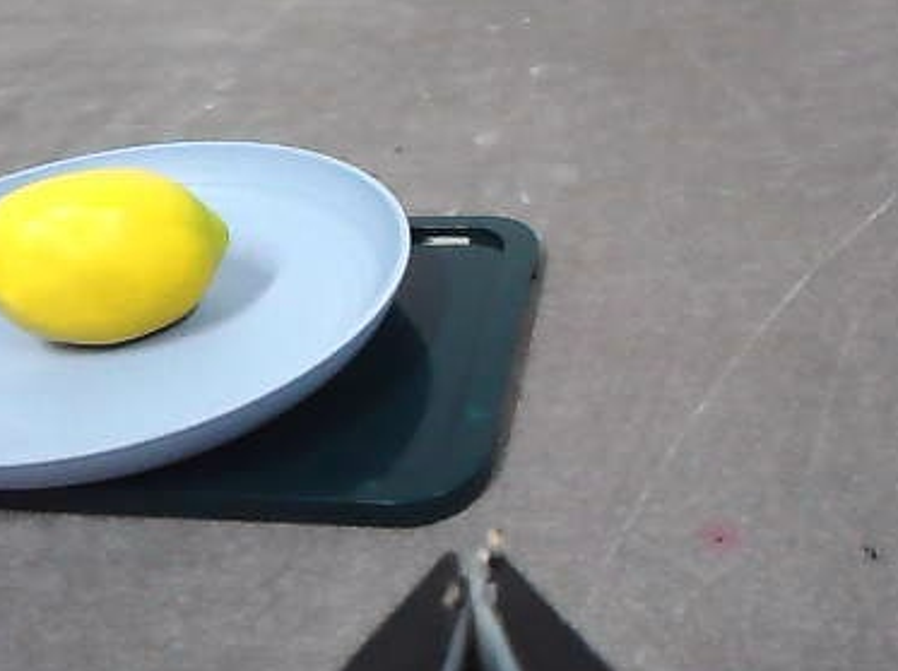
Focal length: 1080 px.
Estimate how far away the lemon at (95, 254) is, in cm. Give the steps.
Real size ≈ 5.5 cm
Endpoints: (95, 169), (95, 342)
Size in pixels = 342 - 169 = 173 px
Depth = focal length × real size / size in pixels = 1080 × 5.5 / 173 = 34.3 cm
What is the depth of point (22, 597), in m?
0.29
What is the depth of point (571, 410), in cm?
32.9
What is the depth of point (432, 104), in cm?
53.0
